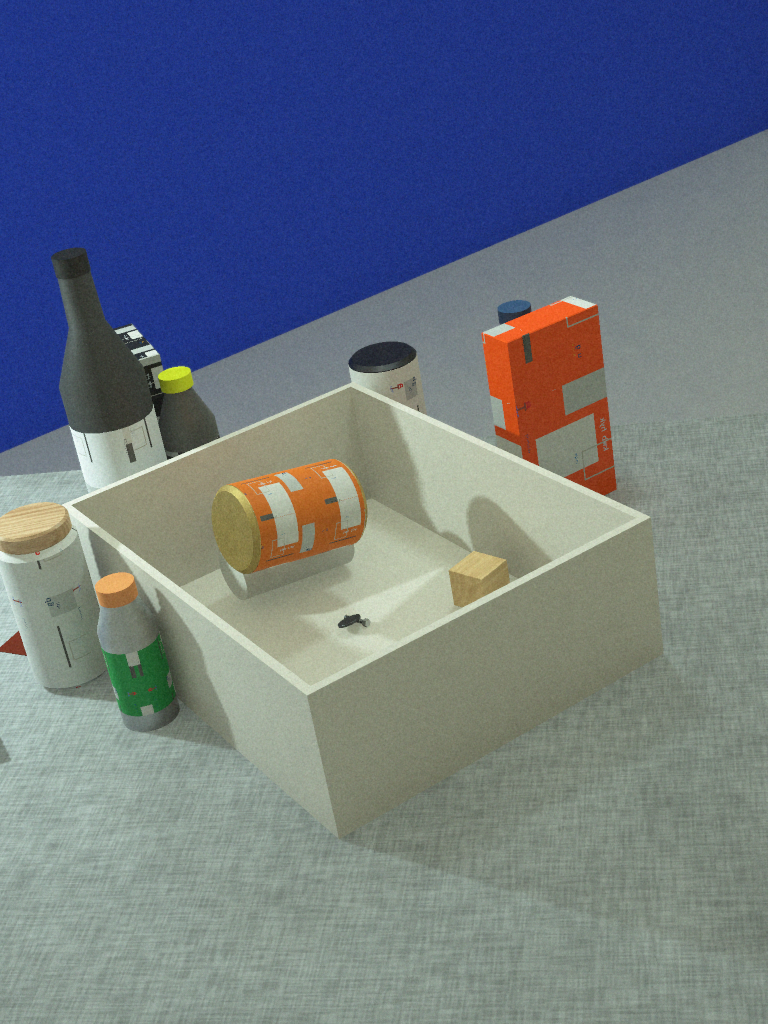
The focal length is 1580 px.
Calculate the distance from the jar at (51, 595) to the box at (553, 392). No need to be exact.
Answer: 0.5 m
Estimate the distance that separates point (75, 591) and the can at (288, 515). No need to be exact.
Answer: 0.2 m
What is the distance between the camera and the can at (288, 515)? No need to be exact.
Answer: 1.3 m
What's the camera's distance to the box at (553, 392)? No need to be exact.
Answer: 1.4 m
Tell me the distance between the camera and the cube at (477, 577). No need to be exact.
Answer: 1.3 m
